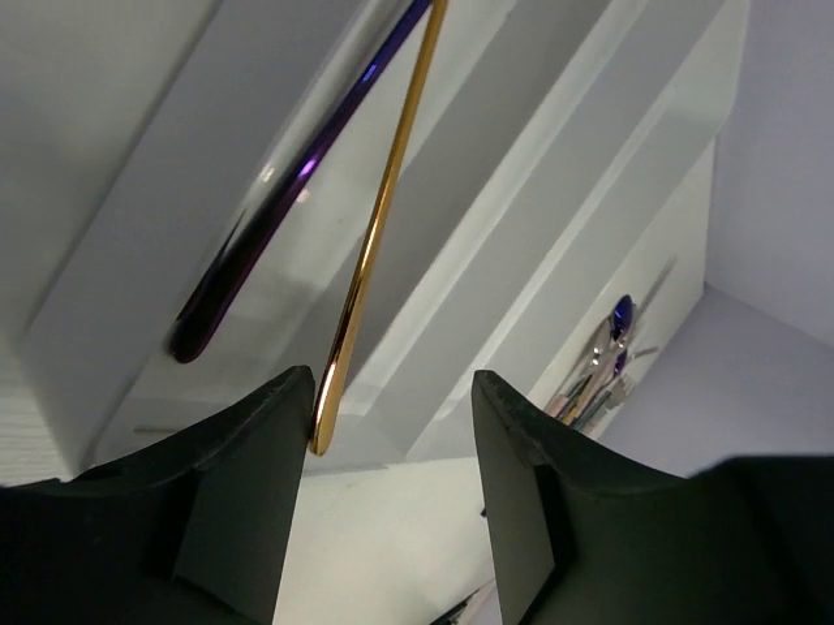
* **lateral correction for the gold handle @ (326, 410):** left
